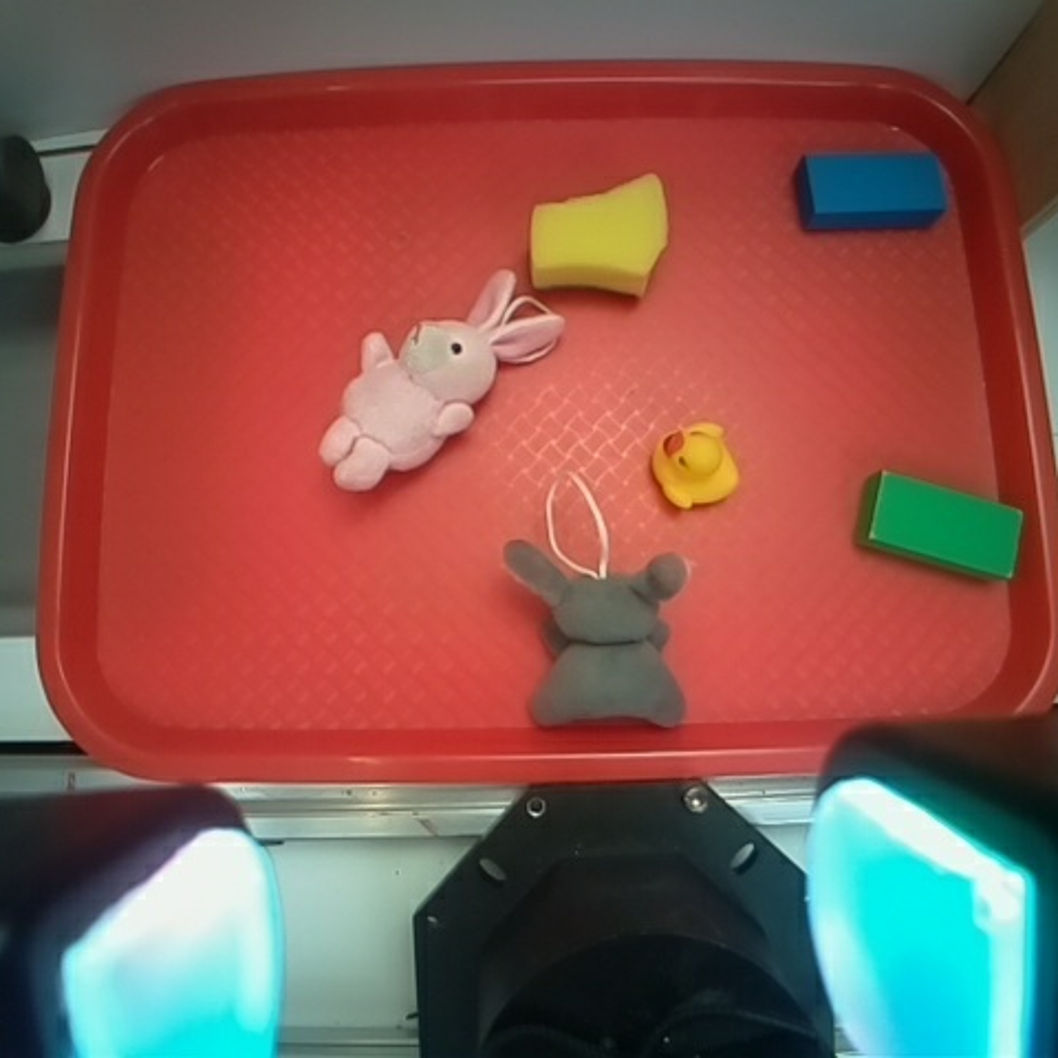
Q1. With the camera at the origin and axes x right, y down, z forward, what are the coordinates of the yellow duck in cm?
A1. (5.4, -2.8, 27.7)

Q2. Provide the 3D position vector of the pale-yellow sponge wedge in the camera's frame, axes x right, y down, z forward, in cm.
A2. (1.9, -11.8, 28.1)

